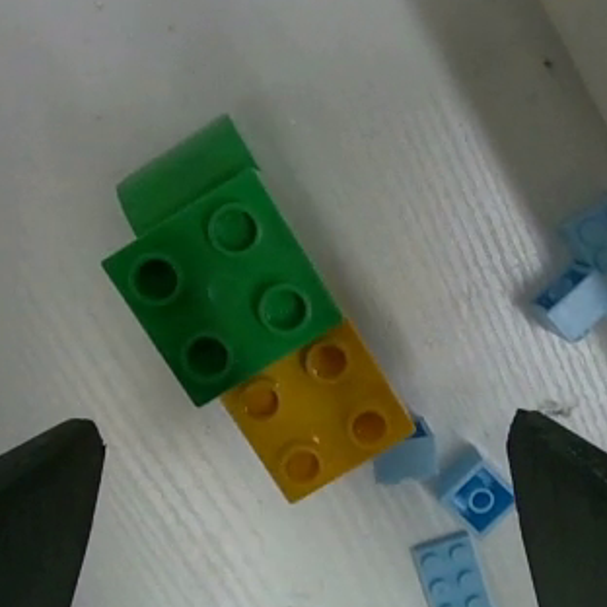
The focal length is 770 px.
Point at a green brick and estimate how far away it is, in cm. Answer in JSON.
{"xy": [220, 285], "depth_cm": 13.2}
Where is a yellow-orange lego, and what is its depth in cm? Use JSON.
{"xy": [320, 411], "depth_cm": 15.6}
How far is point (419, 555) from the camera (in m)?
0.205
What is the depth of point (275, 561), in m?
0.205
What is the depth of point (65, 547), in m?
0.131
